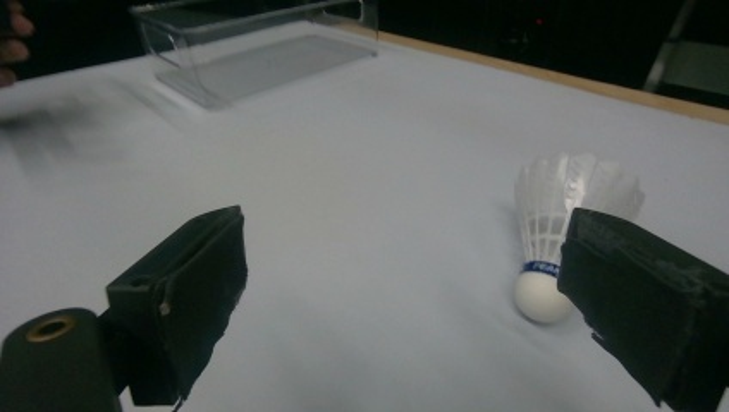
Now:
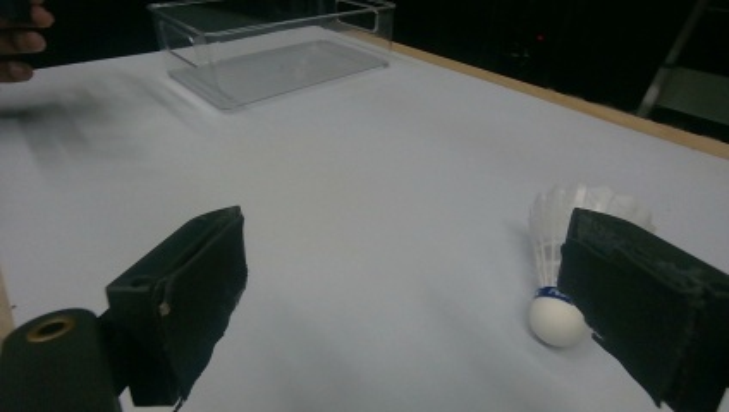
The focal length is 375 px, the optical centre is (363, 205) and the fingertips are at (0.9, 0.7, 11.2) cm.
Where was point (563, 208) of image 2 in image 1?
[545, 180]
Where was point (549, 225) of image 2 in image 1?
[533, 198]
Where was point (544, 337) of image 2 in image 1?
[530, 314]
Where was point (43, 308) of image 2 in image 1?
[39, 307]
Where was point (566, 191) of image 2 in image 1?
[549, 161]
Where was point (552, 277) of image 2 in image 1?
[538, 251]
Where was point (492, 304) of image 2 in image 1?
[478, 284]
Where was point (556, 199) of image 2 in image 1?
[539, 171]
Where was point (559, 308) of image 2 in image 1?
[544, 282]
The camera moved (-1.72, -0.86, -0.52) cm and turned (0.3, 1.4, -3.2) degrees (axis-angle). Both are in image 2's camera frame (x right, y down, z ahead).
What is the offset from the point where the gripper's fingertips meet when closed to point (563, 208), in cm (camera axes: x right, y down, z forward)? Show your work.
Match in image 1: (545, 180)
Lens distortion: small
With the camera's turn undone = (545, 180) rotated by (-0.3, -1.4, 3.2) degrees = (535, 192)
Shift in x = 535 − 563 = -28 px
Pixels from centre = 535 − 363 = 172 px
Depth = (focal length × move right − pixels from centre × move ahead) / shift = (375 × (-1.72) − 172 × (-0.52)) / (-28) = (-645 − (-89.44)) / (-28) = -555.56 / (-28) = 19.8 cm
Right of the camera = (x − centre x) × depth / focal length = (563 − 363) × 19.8 / 375 = 10.6 cm
Down from the camera = (y − centre y) × depth / focal length = (208 − 205) × 19.8 / 375 = 0.2 cm
Offset = (right, down, depth) − fingertips = (10.6, 0.2, 19.8) − (0.9, 0.7, 11.2) = (9.7, -0.5, 8.6) cm
Between the fingers? no
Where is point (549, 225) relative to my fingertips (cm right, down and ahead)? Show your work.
Match in image 1: (533, 198)
Lens distortion: small
With the camera's turn undone = (533, 198) rotated by (-0.3, -1.4, 3.2) degrees = (522, 209)
Shift in x = 522 − 549 = -27 px
Pixels from centre = 522 − 363 = 159 px
Depth = (focal length × move right − pixels from centre × move ahead) / shift = (375 × (-1.72) − 159 × (-0.52)) / (-27) = (-645 − (-82.68)) / (-27) = -562.32 / (-27) = 20.8 cm
Right of the camera = (x − centre x) × depth / focal length = (549 − 363) × 20.8 / 375 = 10.3 cm
Down from the camera = (y − centre y) × depth / focal length = (225 − 205) × 20.8 / 375 = 1.1 cm
Offset = (right, down, depth) − fingertips = (10.3, 1.1, 20.8) − (0.9, 0.7, 11.2) = (9.4, 0.4, 9.6) cm
Between the fingers? no
